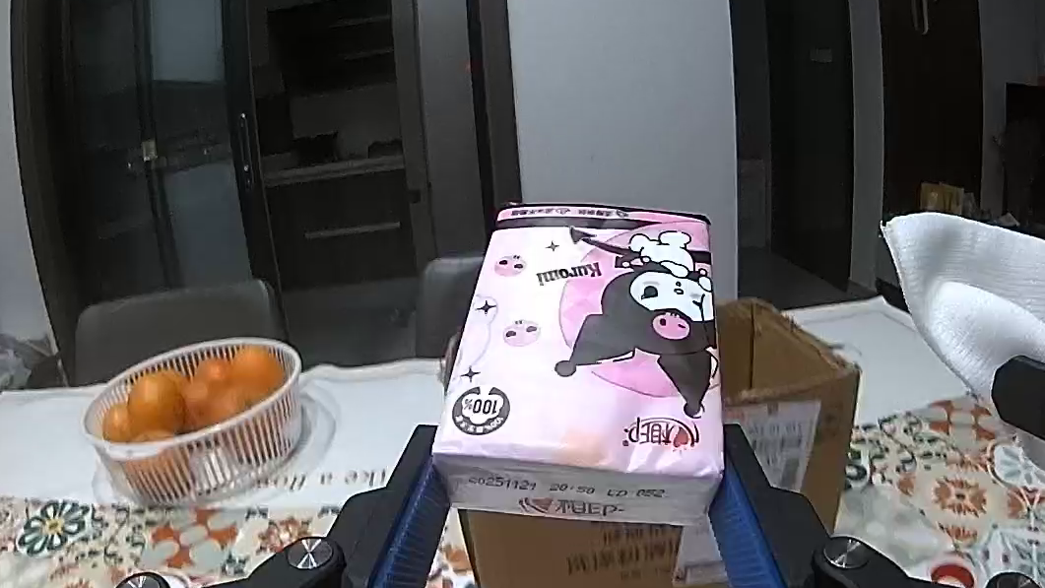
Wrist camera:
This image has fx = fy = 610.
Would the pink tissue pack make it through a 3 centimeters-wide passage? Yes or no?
no
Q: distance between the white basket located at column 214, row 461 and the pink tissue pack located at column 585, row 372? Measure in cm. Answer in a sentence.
The white basket located at column 214, row 461 and the pink tissue pack located at column 585, row 372 sit about 51.0 centimeters from each other.
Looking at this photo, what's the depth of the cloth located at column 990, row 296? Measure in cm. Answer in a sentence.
From where the picture was taken, the cloth located at column 990, row 296 is about 14.5 centimeters away.
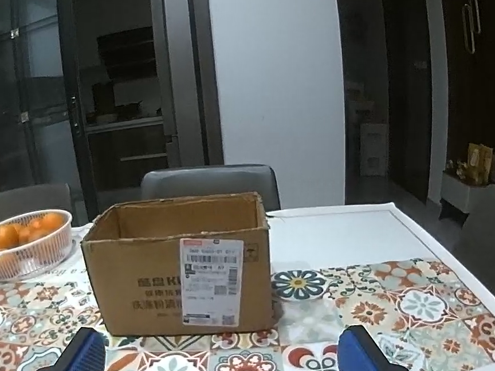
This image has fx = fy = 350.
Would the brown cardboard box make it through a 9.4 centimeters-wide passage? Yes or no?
no
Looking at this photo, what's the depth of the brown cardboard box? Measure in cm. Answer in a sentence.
From where the picture was taken, the brown cardboard box is about 41.7 centimeters away.
